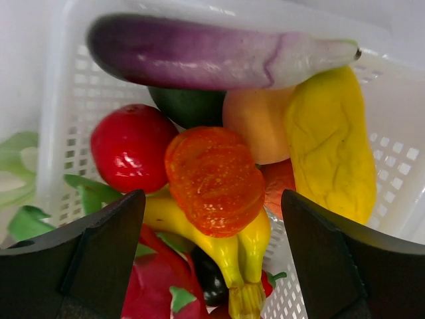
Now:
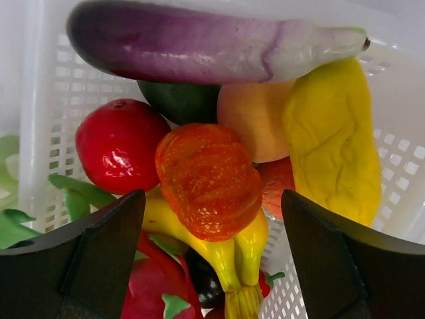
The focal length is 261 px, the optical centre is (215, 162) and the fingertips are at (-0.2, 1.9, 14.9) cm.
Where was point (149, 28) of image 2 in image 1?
[162, 40]
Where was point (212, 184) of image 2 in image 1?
[218, 182]
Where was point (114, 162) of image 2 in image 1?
[126, 162]
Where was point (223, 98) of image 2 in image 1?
[228, 104]
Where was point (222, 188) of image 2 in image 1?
[227, 185]
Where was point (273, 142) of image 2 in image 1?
[275, 145]
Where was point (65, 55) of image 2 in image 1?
[83, 63]
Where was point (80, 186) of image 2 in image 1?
[93, 185]
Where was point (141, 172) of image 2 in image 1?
[150, 172]
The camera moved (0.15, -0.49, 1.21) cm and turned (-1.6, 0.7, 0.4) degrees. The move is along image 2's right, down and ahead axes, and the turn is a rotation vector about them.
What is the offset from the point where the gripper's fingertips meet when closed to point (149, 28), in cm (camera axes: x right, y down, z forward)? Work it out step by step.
Same point in image 1: (162, 40)
Lens distortion: small
With the camera's turn undone = (162, 40) rotated by (1.6, -0.7, -0.4) degrees = (157, 31)
Parallax in x = 157 - 149 = 8 px, too small to triangulate
Estimated depth: about 13.6 cm
Right of the camera = (x - centre x) * depth / focal length = (149 - 215) * 13.6 / 261 = -3.4 cm
Down from the camera = (y - centre y) * depth / focal length = (28 - 162) * 13.6 / 261 = -7.0 cm
From the fingertips = (right, down, depth) - fingertips = (-3.4, -7.0, 13.6) - (-0.2, 1.9, 14.9) = (-3.2, -8.9, -1.3) cm
Between the fingers? no
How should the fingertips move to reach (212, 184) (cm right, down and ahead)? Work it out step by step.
Same point in image 1: (218, 182)
Lens distortion: small
With the camera's turn undone = (218, 182) rotated by (1.6, -0.7, -0.4) degrees = (215, 175)
Parallax in y = 175 - 184 = -9 px, too small to triangulate
Estimated depth: about 14.6 cm
Right of the camera = (x - centre x) * depth / focal length = (212 - 215) * 14.6 / 261 = -0.2 cm
Down from the camera = (y - centre y) * depth / focal length = (184 - 162) * 14.6 / 261 = 1.2 cm
From the fingertips = (right, down, depth) - fingertips = (-0.2, 1.2, 14.6) - (-0.2, 1.9, 14.9) = (0.0, -0.7, -0.3) cm
Between the fingers? yes
